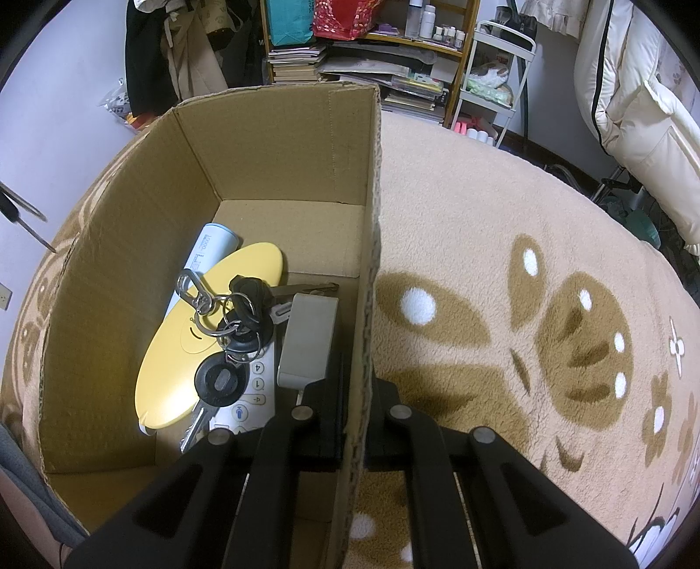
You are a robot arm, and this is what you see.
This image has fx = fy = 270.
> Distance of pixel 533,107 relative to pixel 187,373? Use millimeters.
1386 millimeters
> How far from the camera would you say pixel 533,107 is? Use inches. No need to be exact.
30 inches
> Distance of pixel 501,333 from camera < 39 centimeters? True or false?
true
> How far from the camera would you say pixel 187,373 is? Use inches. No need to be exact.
5 inches
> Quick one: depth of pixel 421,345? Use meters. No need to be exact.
0.18 meters
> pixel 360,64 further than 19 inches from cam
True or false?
true
